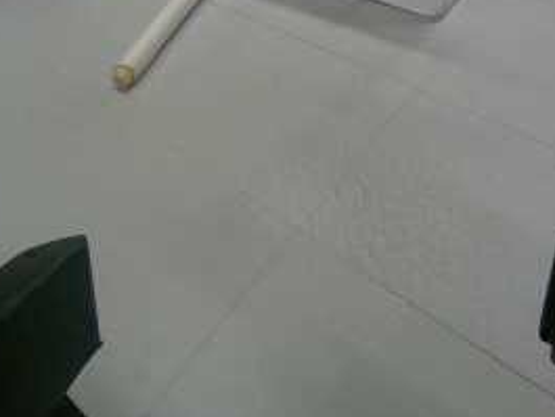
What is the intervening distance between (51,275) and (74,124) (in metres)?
0.196

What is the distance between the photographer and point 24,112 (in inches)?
10.22

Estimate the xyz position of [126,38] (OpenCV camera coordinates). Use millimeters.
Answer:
(-91, -102, 276)

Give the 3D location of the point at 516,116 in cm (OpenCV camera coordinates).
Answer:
(10.7, -4.1, 20.5)

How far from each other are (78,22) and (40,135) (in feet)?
0.298

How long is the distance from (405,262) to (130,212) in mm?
125

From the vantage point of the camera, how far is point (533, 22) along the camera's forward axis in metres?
0.231

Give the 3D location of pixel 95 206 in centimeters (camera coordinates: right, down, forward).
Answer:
(-8.8, -0.1, 21.8)

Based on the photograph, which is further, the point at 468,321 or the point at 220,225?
the point at 220,225

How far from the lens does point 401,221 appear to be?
18.9 cm

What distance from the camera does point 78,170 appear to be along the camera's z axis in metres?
0.231

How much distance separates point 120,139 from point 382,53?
0.142m

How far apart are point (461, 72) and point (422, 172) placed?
62 mm

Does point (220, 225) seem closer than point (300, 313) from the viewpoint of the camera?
No

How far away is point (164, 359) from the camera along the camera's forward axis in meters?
0.176

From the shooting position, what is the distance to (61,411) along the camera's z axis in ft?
0.563

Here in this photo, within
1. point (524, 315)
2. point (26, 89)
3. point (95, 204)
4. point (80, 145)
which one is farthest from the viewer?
point (26, 89)

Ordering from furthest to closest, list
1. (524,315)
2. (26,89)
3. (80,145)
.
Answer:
(26,89) > (80,145) > (524,315)

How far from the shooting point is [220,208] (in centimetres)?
20.6

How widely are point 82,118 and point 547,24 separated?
0.805ft

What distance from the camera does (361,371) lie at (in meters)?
0.162

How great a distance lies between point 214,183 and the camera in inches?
8.41

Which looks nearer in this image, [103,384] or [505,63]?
[103,384]
